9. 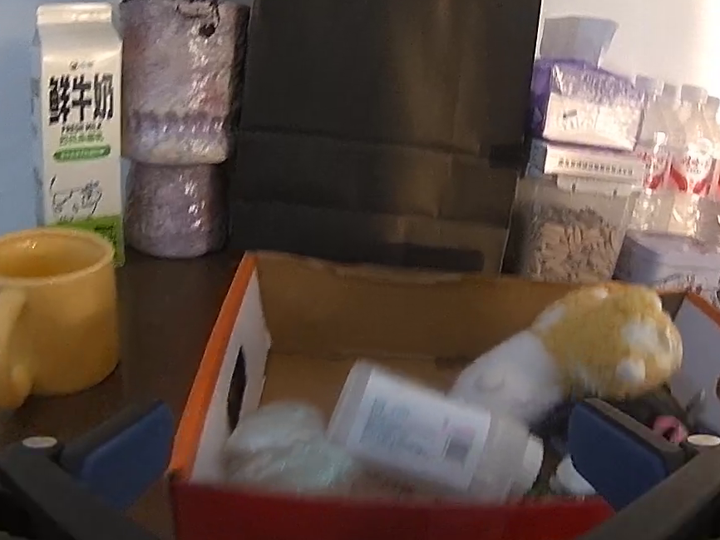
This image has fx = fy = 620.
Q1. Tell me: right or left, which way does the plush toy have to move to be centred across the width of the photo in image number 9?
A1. Left

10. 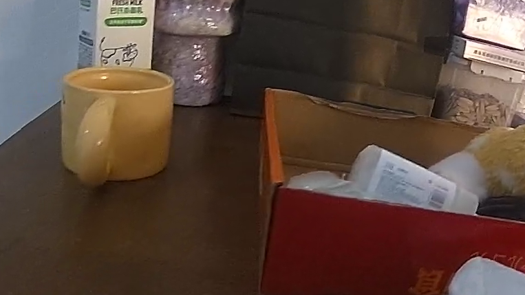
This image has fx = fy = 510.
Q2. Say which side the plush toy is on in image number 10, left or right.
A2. Right

